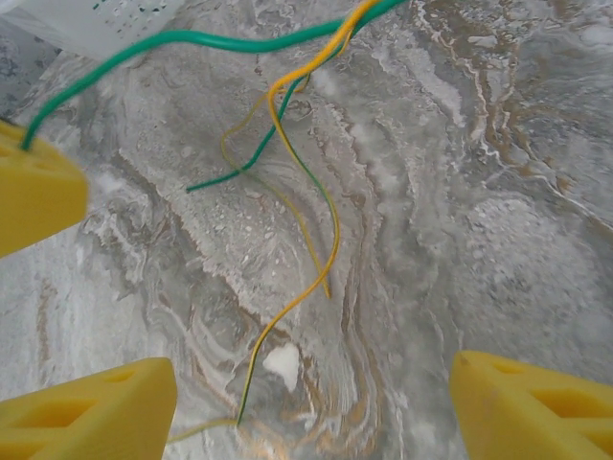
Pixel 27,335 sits 27.3 centimeters from the camera.
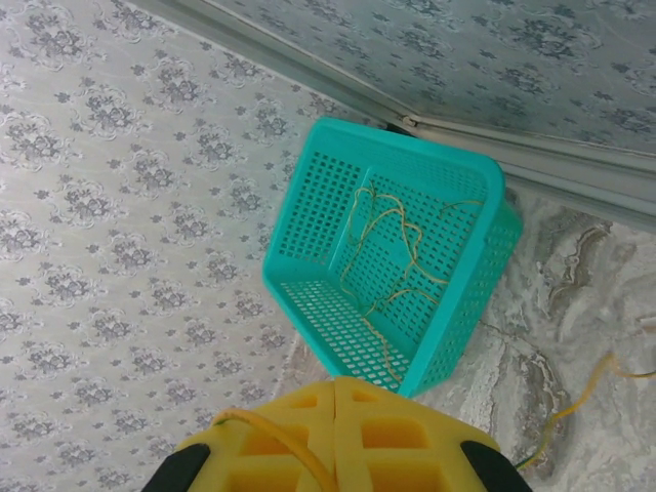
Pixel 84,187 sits 48.7 centimeters from the camera.
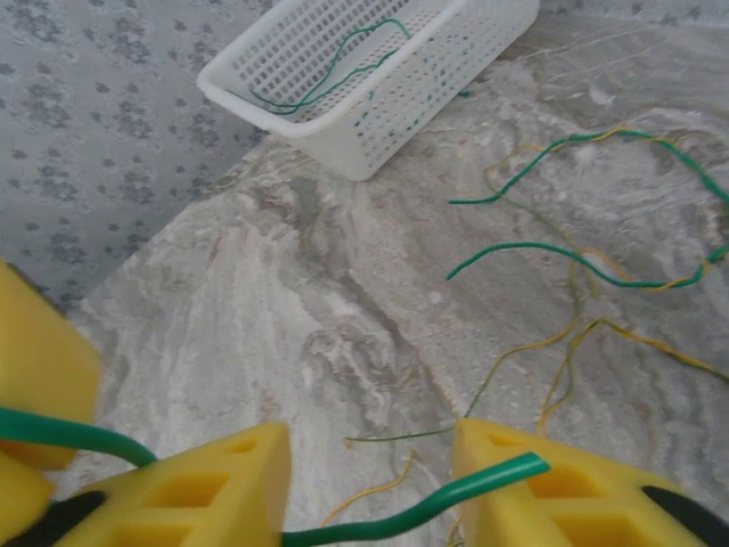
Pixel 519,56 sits 46.2 centimeters from the camera.
